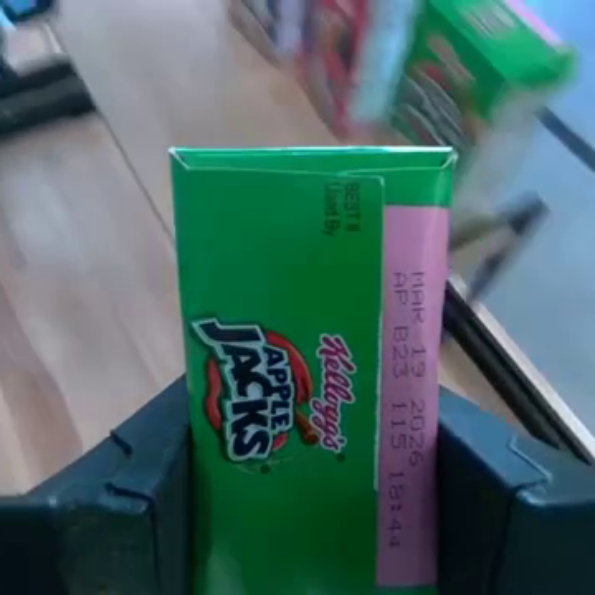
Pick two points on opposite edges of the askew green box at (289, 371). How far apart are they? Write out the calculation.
Actual size ≈ 3.4 cm
Edges: (187, 371), (435, 371)
Apparent size = 435 − 187 = 248 px
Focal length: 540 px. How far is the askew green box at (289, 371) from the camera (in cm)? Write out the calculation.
Distance = focal length × actual size ÷ apparent size = 540 × 3.4 ÷ 248 = 7.4 cm
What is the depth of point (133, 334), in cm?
46.7
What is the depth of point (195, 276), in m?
0.072
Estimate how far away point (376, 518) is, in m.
0.075
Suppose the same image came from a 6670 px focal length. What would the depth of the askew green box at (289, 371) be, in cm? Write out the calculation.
Distance = focal length × actual size ÷ apparent size = 6670 × 3.4 ÷ 248 = 91.4 cm
